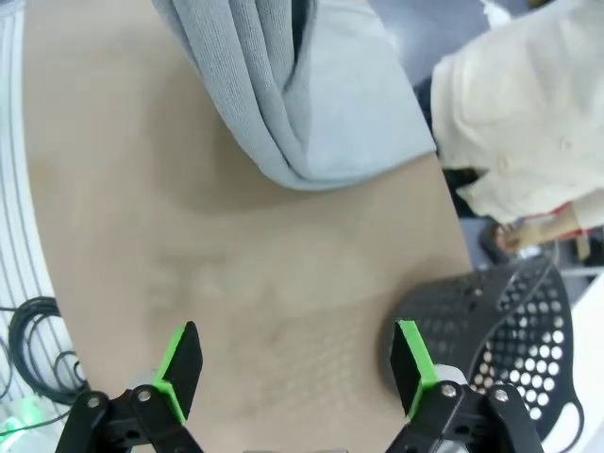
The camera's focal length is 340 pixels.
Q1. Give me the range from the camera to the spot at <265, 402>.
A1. 0.400 metres

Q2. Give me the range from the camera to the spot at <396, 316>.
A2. 0.442 metres

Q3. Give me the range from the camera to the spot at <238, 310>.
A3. 0.401 metres

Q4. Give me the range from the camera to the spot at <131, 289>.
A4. 0.361 metres

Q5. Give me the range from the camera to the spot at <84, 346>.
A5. 0.333 metres

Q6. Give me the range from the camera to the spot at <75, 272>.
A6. 0.338 metres

